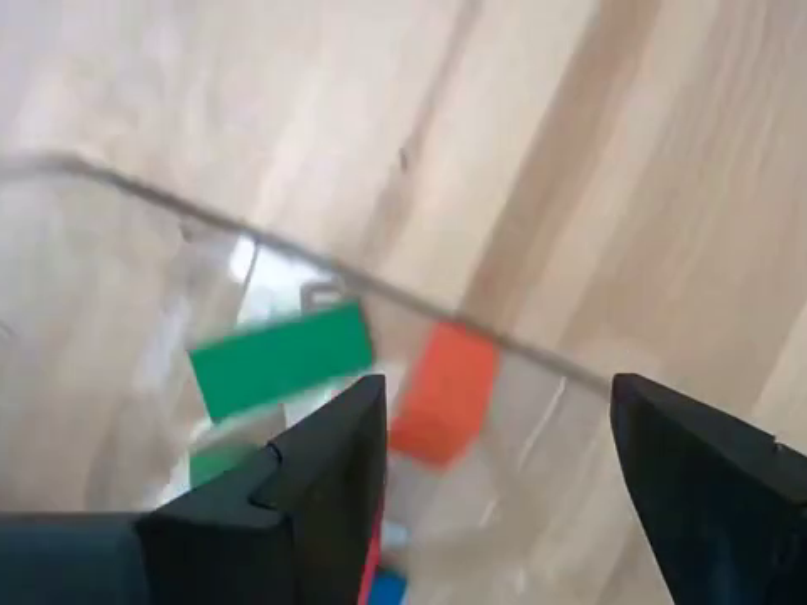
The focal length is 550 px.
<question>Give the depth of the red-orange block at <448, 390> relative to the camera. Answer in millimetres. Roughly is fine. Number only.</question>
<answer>207</answer>
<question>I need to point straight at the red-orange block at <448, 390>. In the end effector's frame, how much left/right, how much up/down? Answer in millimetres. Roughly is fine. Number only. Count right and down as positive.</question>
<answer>(-9, 45)</answer>
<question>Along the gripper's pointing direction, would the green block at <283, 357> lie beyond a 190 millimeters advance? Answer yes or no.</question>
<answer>No</answer>
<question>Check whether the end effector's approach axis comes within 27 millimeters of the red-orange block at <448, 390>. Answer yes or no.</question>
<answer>No</answer>
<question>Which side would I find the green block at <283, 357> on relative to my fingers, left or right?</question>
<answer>left</answer>
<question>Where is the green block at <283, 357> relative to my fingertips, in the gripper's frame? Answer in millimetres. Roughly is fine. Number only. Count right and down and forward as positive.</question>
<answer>(-72, 34, 95)</answer>
